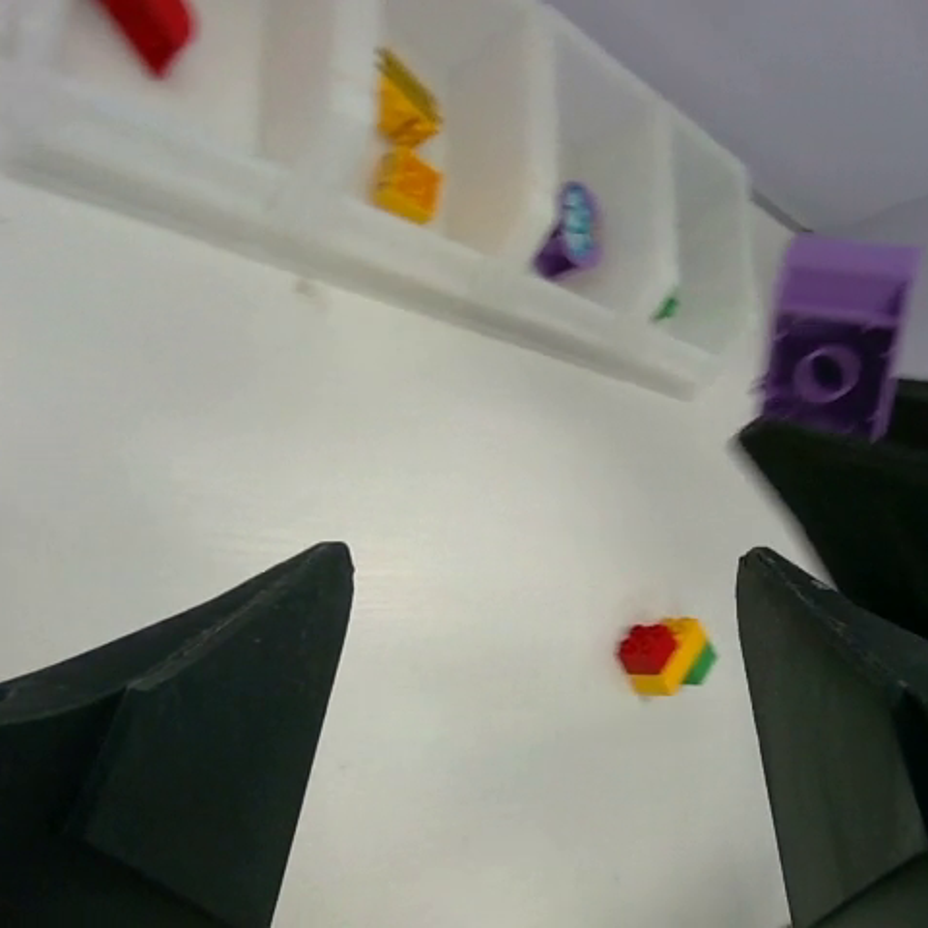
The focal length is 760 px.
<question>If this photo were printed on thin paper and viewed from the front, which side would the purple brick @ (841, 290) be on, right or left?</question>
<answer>right</answer>
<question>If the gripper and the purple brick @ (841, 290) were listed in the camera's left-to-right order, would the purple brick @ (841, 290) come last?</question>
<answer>yes</answer>
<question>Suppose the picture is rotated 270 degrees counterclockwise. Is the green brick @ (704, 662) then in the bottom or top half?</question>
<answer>bottom</answer>
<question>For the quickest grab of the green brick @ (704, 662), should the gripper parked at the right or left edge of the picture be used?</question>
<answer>right</answer>
